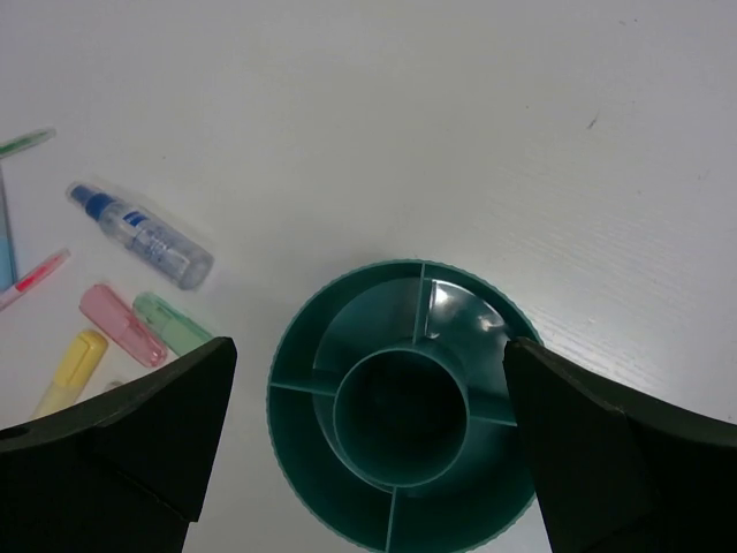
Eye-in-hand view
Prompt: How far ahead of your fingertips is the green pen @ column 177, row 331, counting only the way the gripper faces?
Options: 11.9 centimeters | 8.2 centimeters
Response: 11.9 centimeters

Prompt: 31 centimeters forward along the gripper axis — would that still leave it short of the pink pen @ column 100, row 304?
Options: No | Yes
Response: No

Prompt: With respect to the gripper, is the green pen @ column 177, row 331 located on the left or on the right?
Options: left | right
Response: left

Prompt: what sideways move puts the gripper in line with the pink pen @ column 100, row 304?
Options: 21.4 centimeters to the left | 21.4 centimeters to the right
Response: 21.4 centimeters to the left

